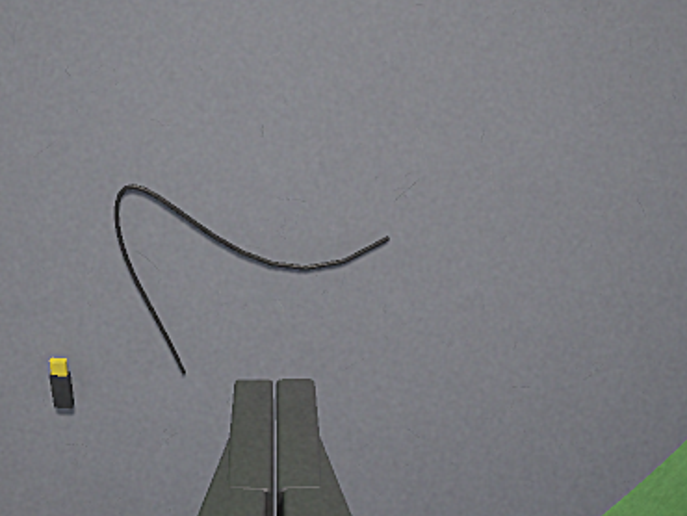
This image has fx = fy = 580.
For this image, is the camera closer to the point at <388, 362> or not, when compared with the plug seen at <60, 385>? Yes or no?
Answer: No
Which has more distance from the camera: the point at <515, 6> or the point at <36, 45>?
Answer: The point at <515, 6>
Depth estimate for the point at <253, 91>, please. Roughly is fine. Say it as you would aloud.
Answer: Three hundred eleven millimetres
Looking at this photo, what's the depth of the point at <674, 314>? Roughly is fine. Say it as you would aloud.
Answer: Four hundred fifty-eight millimetres
